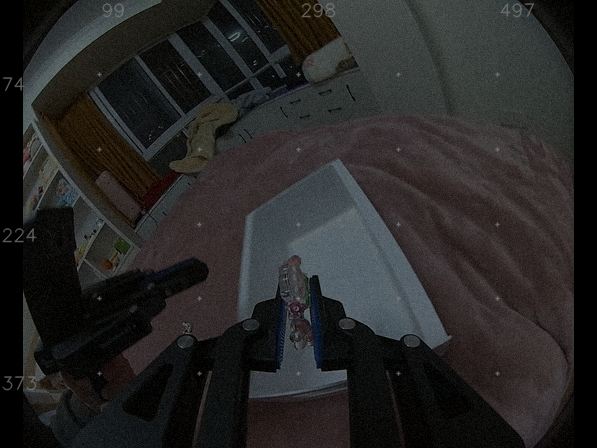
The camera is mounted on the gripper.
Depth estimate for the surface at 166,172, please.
It's about 199.7 cm away.
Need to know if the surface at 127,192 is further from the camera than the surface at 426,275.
Yes
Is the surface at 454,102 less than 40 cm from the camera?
No
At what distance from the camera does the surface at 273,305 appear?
The depth is 9.4 cm.
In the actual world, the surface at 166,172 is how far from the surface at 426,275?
~253.0 cm
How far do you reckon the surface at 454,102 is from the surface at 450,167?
Just about 84.4 cm.
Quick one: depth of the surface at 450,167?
The surface at 450,167 sits about 26.5 cm away.
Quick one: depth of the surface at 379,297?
Looks like 24.1 cm.
